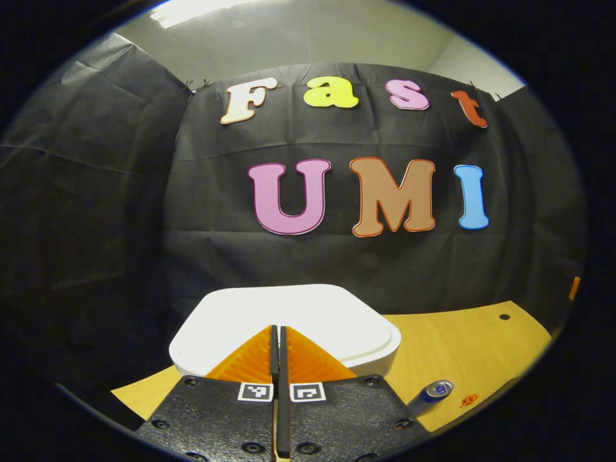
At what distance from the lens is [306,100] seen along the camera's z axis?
0.680 m

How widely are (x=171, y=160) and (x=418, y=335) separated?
121.1 cm

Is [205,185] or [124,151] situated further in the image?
[205,185]

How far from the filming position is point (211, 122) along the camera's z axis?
72.9 centimetres

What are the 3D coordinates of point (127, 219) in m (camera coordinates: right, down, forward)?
(-0.606, -0.046, 0.485)

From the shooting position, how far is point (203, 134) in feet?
2.392

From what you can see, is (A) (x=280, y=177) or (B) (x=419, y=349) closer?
(B) (x=419, y=349)

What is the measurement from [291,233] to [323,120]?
0.503 meters

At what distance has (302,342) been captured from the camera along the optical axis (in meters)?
0.121

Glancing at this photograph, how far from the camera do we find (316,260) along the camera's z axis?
2.329ft

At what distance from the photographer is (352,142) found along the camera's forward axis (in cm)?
65.1

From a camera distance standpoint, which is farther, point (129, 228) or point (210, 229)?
point (210, 229)

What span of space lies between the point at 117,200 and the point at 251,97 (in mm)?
749

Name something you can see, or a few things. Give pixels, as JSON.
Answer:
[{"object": "can", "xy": [430, 393]}, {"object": "white desktop bin", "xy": [314, 314]}]

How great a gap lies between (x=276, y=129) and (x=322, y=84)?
1.138 feet

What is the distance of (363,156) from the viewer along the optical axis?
2.114 ft

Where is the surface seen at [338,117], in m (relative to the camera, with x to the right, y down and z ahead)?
(0.131, -0.488, 0.659)

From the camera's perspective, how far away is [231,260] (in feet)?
2.464
